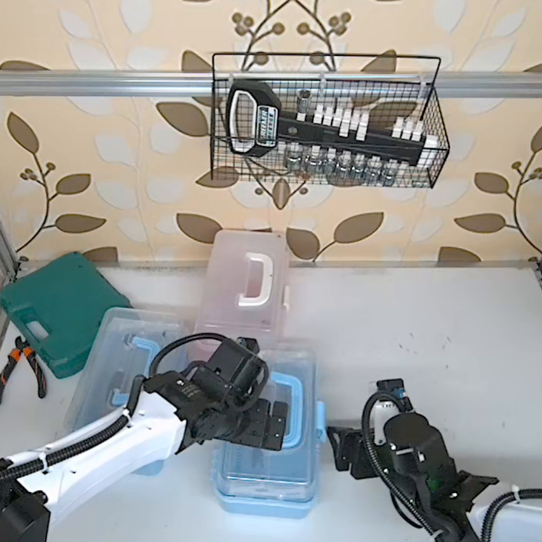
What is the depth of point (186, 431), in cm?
59.5
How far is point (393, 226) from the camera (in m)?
1.183
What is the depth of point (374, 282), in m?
1.200
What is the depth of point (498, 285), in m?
1.190
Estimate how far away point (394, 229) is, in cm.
118.9
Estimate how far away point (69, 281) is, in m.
1.167
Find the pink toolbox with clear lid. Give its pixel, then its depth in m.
(246, 288), 1.023 m
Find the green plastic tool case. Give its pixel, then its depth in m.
(69, 298), 1.112 m
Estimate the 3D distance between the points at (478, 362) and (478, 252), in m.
0.300
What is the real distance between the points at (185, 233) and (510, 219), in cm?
67.7
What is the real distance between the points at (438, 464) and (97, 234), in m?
0.833
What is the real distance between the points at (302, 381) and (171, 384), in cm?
32.4
